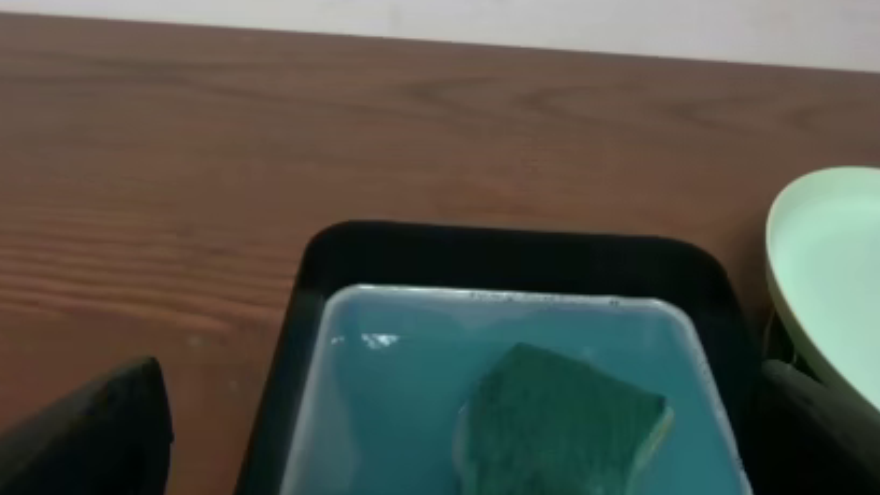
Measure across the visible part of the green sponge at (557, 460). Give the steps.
True size ≈ 6.2 cm
Opposite edges: (463, 429), (634, 486)
Size in pixels = √((634 - 463)² + (486 - 429)²) = 180 px
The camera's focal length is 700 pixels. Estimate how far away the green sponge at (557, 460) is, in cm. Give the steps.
Distance = focal length × true size / size in pixels = 700 × 6.2 / 180 = 24.1 cm
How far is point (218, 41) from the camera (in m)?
0.599
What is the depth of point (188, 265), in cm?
35.4
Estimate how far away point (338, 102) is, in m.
0.518
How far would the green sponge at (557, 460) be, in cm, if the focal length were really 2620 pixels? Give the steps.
Distance = focal length × true size / size in pixels = 2620 × 6.2 / 180 = 90.2 cm
